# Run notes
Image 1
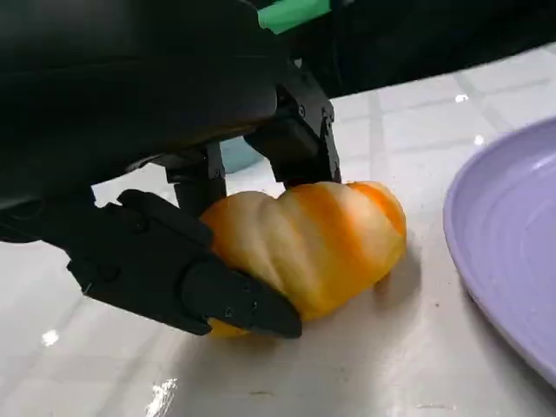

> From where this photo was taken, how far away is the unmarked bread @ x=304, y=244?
Roughly 5.0 inches
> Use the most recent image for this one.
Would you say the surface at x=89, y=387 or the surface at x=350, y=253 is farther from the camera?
The surface at x=89, y=387
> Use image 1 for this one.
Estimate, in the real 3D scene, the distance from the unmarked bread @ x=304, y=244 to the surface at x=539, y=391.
Roughly 3.5 inches
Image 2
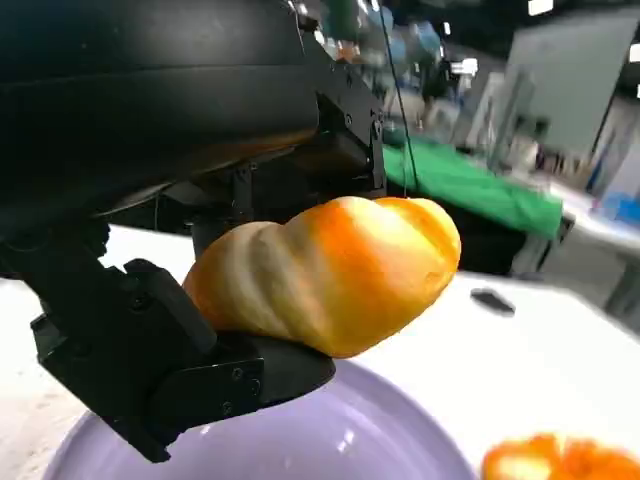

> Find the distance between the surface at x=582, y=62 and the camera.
Roughly 41.3 inches
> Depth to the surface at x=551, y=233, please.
Roughly 30.1 inches
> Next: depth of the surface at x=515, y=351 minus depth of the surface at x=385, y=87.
Roughly -29.8 inches
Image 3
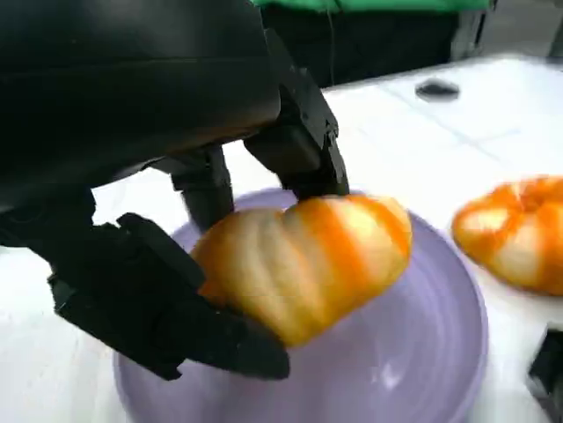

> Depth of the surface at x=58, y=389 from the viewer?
Roughly 7.6 inches
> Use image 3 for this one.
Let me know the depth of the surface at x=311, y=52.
Roughly 25.7 inches
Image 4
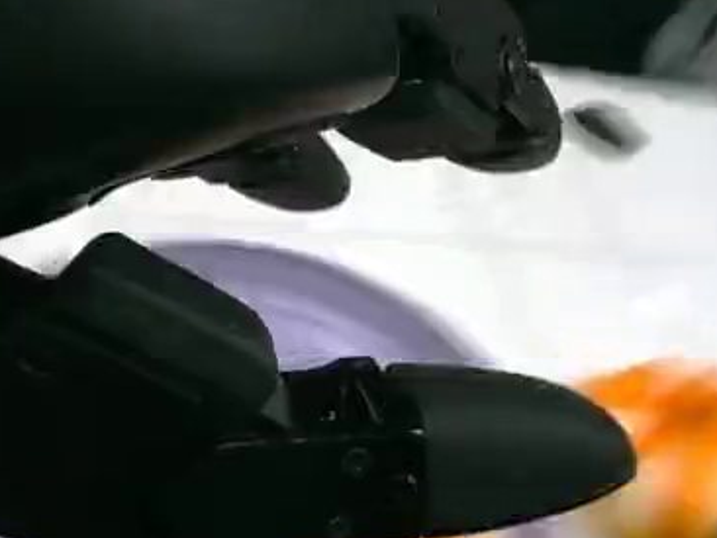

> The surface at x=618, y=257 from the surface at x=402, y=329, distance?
Roughly 7.6 inches
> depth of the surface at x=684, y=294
Roughly 17.2 inches
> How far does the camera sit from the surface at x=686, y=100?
Roughly 26.9 inches
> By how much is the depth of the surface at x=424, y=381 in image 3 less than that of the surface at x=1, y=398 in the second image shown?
1.6 inches
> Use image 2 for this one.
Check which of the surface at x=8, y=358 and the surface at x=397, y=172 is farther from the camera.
The surface at x=397, y=172
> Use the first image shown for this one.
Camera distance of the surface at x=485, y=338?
Roughly 4.9 inches
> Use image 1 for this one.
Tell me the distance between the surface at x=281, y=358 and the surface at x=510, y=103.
Roughly 10.9 inches
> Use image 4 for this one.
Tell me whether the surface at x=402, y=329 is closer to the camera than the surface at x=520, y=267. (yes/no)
Yes
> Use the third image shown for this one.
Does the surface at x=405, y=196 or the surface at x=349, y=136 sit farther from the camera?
The surface at x=349, y=136
